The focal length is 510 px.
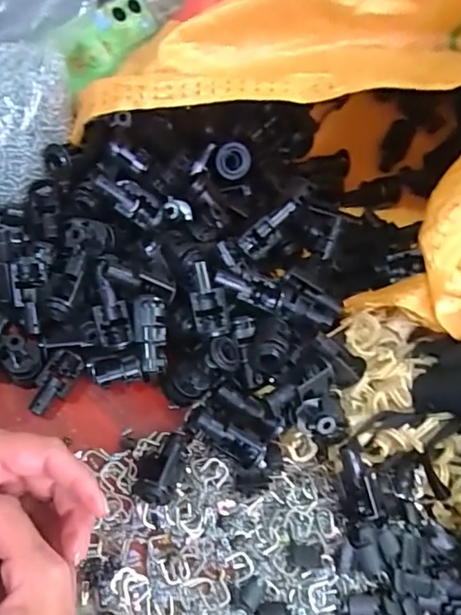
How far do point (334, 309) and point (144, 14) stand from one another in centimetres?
35.3

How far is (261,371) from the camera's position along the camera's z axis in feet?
1.220

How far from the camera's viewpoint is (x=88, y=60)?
50.6cm

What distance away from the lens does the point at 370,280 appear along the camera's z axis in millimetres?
455

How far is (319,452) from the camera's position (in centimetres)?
38.0

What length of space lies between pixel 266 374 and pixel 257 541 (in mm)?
119

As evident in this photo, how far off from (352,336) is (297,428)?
9.0 cm

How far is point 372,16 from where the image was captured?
404 mm

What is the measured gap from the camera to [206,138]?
462 millimetres

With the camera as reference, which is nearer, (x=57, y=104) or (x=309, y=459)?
(x=309, y=459)

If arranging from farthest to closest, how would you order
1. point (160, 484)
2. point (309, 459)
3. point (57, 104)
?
1. point (57, 104)
2. point (309, 459)
3. point (160, 484)

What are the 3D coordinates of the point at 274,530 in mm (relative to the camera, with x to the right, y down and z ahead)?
(29, 158, 338)

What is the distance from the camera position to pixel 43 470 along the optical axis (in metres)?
0.212

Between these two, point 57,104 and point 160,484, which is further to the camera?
point 57,104

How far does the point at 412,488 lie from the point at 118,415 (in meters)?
0.228

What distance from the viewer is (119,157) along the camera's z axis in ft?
1.381

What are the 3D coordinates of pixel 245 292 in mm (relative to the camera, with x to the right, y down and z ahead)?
(7, -6, 383)

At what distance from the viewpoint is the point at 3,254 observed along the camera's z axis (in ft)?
1.156

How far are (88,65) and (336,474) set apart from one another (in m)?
0.429

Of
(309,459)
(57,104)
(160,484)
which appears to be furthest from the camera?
(57,104)

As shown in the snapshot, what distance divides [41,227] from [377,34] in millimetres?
279

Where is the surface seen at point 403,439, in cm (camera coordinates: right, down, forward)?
(12.1, 10.0, 37.3)
